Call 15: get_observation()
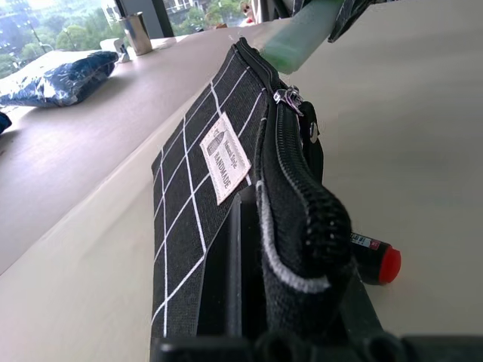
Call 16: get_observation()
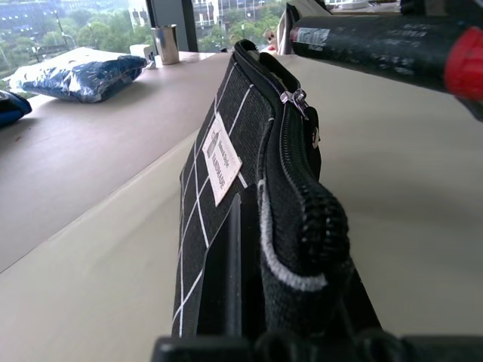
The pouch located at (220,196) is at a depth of 12.5 cm.
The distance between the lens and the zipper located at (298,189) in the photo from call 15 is 6.3 cm.
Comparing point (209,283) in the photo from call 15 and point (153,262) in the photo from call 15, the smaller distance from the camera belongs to point (209,283) in the photo from call 15.
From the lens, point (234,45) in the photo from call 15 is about 15.6 cm away.
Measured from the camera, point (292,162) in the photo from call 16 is 7.3 cm away.
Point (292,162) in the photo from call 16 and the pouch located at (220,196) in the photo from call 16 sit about 5.8 cm from each other.
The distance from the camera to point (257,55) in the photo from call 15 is 14.4 cm.
